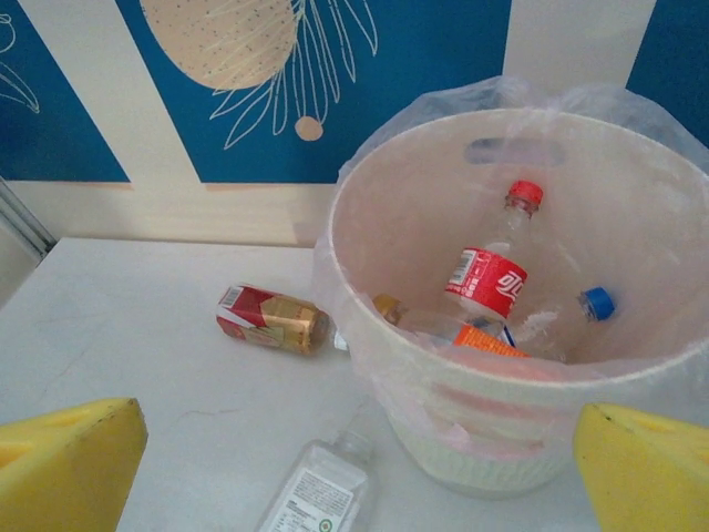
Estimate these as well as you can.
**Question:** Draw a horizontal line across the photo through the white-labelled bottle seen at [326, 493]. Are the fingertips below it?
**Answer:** no

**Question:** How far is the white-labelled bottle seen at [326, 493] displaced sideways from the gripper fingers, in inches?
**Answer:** left: 1.1

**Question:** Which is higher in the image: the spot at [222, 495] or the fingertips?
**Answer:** the fingertips

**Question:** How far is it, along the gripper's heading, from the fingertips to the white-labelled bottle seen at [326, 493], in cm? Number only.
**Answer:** 20.8

